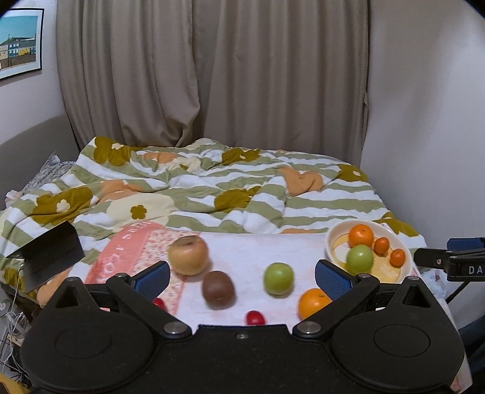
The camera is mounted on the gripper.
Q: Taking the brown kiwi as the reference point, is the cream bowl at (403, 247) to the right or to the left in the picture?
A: right
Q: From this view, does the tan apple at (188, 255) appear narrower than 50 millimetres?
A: no
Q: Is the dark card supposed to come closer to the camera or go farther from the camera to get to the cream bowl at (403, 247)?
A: closer
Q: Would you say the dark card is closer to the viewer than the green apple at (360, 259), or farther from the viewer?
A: farther
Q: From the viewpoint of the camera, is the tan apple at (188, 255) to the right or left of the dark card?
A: right
